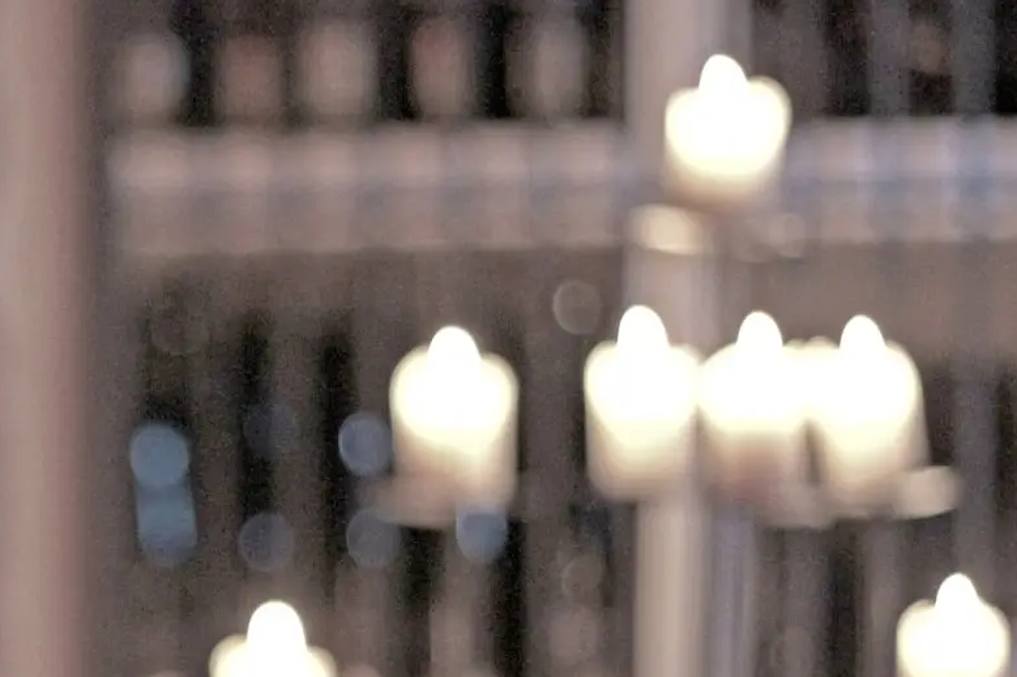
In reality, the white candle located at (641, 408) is 6 cm wide.
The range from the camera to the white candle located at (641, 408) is 212 cm.
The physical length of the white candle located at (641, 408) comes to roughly 10 cm.
